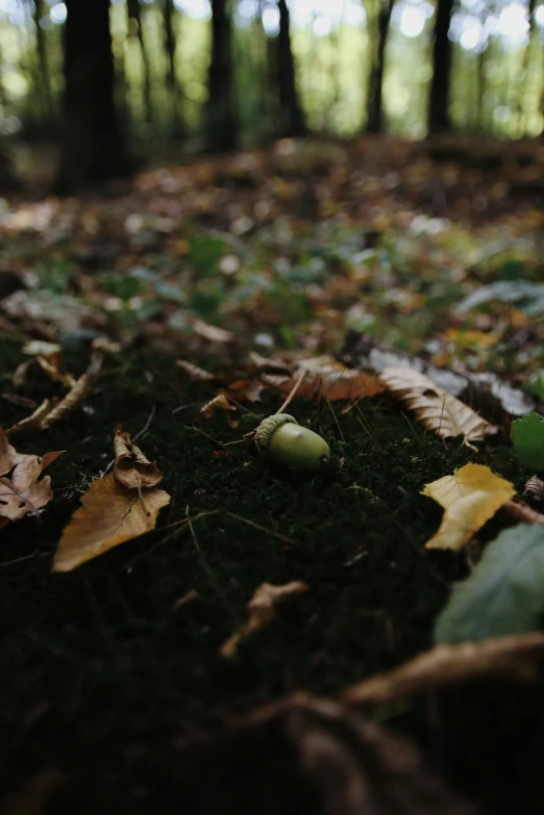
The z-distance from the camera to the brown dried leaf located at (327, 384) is 326 millimeters.
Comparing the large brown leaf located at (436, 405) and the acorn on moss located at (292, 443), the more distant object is the large brown leaf.
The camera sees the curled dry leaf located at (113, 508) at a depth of 237 millimeters.
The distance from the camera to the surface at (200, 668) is 196 millimeters.
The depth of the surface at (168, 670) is 196 millimeters.
